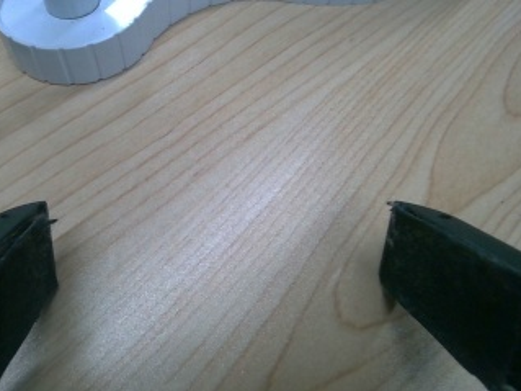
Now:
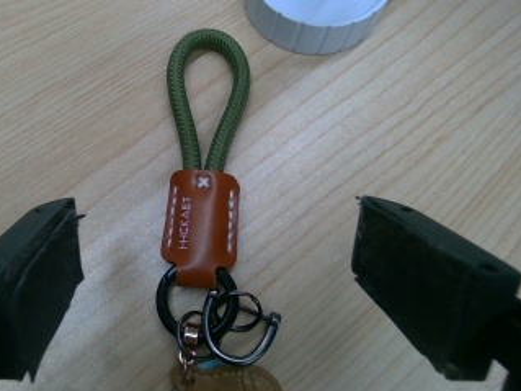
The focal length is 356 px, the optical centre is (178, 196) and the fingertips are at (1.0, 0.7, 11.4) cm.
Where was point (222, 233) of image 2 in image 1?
out of view
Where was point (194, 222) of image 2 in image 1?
out of view
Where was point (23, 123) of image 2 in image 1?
out of view
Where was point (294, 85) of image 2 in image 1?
[40, 118]
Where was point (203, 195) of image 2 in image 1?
out of view
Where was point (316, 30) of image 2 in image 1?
[49, 53]
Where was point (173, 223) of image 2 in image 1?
out of view
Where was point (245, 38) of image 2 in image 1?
out of view
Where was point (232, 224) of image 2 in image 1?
out of view
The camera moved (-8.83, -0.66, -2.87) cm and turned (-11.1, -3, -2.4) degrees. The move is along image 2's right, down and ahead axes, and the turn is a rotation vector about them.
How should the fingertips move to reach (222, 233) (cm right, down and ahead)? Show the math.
Match in image 1: out of view, so can't triangulate
Depth ~ 12.0 cm
Right of the camera = (x - centre x) * depth / focal length = (222 - 178) * 12.0 / 356 = 1.5 cm
Down from the camera = (y - centre y) * depth / focal length = (233 - 196) * 12.0 / 356 = 1.2 cm
From the fingertips = (right, down, depth) - fingertips = (1.5, 1.2, 12.0) - (1.0, 0.7, 11.4) = (0.5, 0.5, 0.6) cm
Would closing now pinch that exact spot? yes
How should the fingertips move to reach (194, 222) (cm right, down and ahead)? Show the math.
Match in image 1: out of view, so can't triangulate
Depth ~ 12.1 cm
Right of the camera = (x - centre x) * depth / focal length = (194 - 178) * 12.1 / 356 = 0.5 cm
Down from the camera = (y - centre y) * depth / focal length = (222 - 196) * 12.1 / 356 = 0.9 cm
From the fingertips = (right, down, depth) - fingertips = (0.5, 0.9, 12.1) - (1.0, 0.7, 11.4) = (-0.5, 0.2, 0.7) cm
Would closing now pinch that exact spot? maybe
